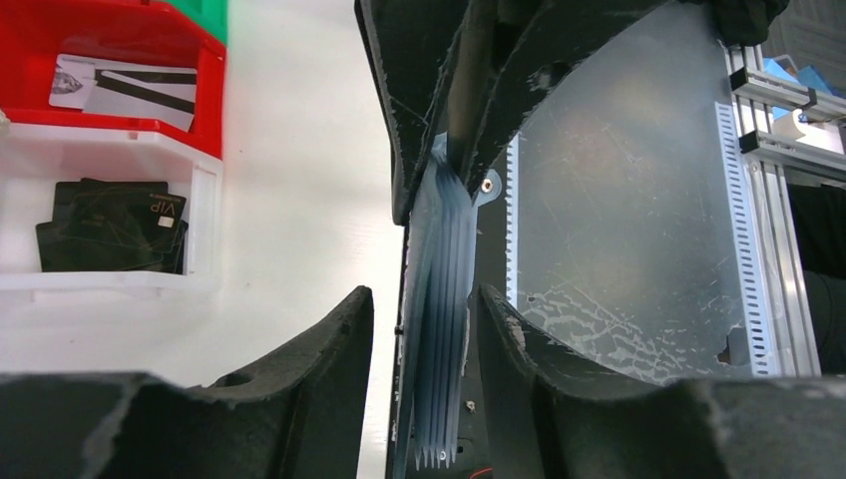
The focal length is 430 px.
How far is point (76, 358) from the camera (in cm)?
34.3
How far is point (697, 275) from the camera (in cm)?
56.1
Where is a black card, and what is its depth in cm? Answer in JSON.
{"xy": [119, 217], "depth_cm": 36.9}
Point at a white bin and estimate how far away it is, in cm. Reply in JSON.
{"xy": [51, 155], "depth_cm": 33.5}
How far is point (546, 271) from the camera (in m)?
0.492
